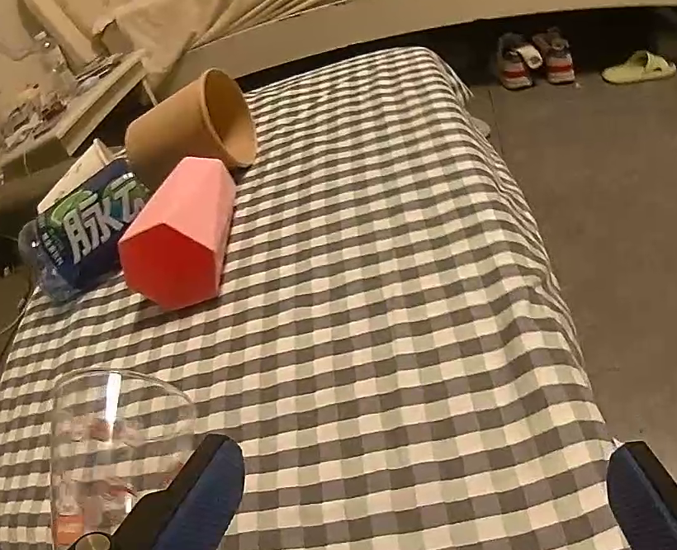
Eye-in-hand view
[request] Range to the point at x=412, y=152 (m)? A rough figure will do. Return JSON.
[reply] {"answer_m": 0.35}
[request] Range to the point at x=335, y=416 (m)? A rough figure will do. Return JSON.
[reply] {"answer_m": 0.22}
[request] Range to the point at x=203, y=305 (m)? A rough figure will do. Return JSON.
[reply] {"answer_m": 0.31}
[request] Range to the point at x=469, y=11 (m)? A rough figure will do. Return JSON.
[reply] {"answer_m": 1.21}
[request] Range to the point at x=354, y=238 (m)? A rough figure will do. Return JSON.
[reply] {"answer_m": 0.30}
